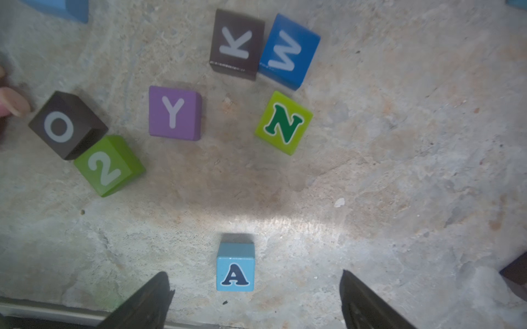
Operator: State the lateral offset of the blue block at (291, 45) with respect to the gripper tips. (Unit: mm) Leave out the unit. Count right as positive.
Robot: 21
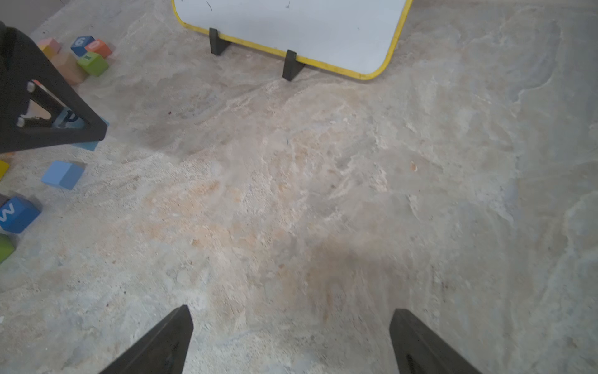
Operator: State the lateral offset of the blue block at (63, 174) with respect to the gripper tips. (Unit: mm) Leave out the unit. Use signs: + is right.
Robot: -284
